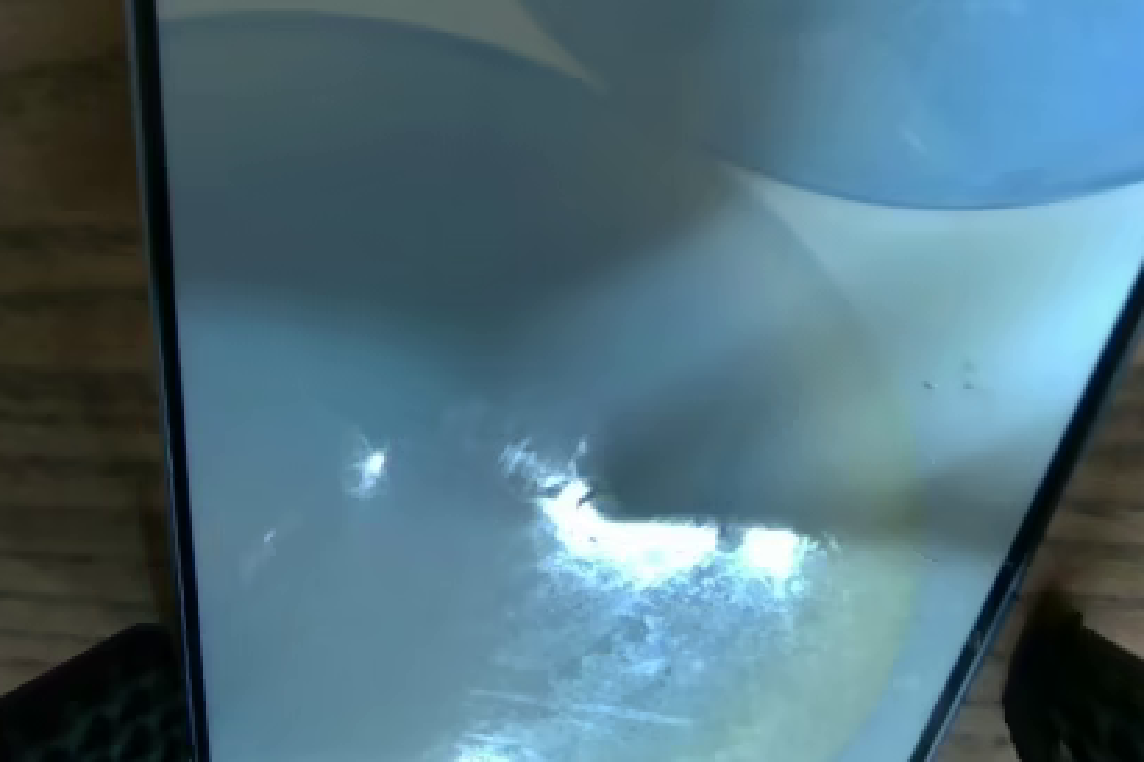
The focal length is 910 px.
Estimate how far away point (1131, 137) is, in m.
0.06
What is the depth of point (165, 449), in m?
0.09
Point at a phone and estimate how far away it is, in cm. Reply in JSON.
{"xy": [683, 159], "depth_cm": 6.6}
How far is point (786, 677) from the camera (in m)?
0.09
